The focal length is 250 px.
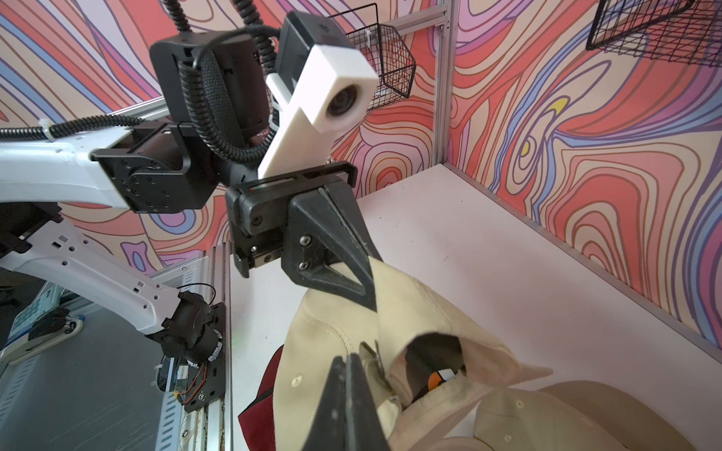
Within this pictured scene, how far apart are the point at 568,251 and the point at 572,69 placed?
1.075ft

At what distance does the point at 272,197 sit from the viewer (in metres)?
0.15

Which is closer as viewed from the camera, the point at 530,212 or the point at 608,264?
the point at 608,264

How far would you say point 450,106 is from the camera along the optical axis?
2.456ft

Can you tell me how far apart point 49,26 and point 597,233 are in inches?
40.93

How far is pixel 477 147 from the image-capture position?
0.71m

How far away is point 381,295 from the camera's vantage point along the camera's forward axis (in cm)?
12.7

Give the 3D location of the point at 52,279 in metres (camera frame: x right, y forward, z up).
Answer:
(-0.387, 0.329, -0.066)

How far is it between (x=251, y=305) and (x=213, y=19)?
0.55 m

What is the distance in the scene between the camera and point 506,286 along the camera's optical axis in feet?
1.64

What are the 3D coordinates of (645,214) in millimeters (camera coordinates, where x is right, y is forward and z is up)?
(494, 420, 16)

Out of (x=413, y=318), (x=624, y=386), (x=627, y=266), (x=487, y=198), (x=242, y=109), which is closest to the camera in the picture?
(x=413, y=318)

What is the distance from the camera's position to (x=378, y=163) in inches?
31.52

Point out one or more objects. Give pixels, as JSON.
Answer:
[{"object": "small metal buckle", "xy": [380, 367]}]

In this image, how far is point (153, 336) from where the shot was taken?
0.43 m

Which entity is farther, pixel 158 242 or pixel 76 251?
pixel 158 242

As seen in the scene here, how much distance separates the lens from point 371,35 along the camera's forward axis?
570mm

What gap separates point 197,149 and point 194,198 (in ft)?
0.14
